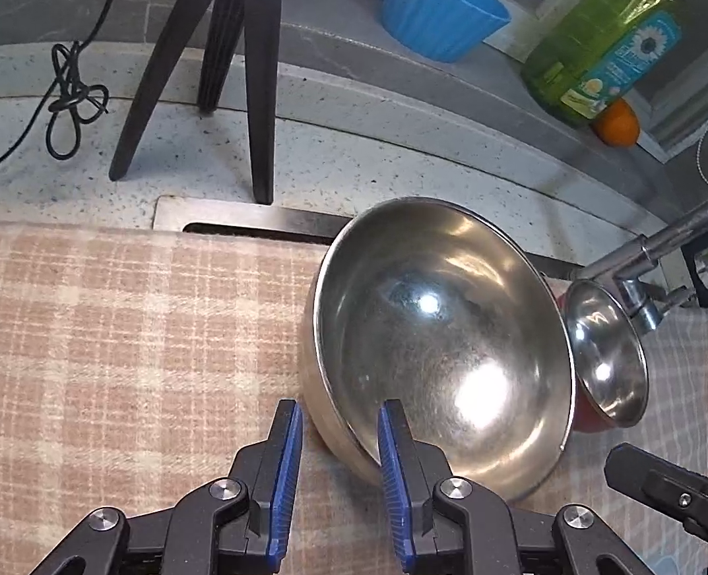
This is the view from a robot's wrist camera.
Operator: Find the real distance, not the image one, between the point at (277,343) and the point at (246,510). [inches] Roughly is fine.
Robot: 5 in
Operator: Which lies at a shorter distance from the camera: the point at (246,510) or the point at (659,98)?
Robot: The point at (246,510)
Operator: What distance separates the point at (409,507) from the camera in inches? Roughly is fine.
Robot: 3 in
